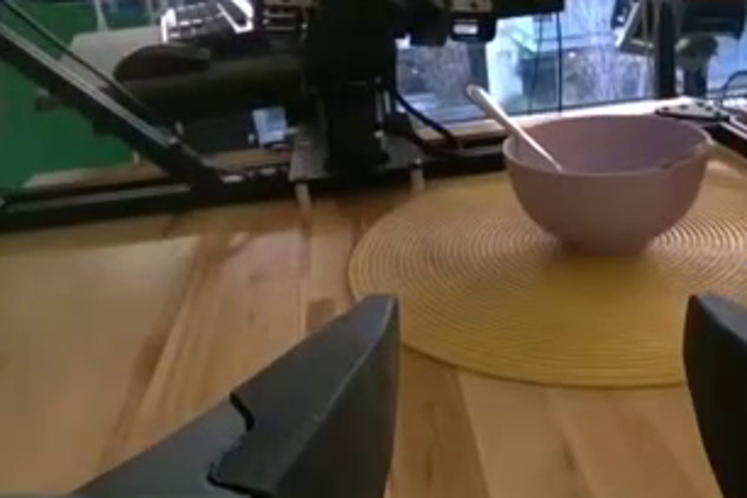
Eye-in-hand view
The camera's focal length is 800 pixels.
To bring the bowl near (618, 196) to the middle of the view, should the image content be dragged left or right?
left
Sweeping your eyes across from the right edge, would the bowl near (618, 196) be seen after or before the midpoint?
before
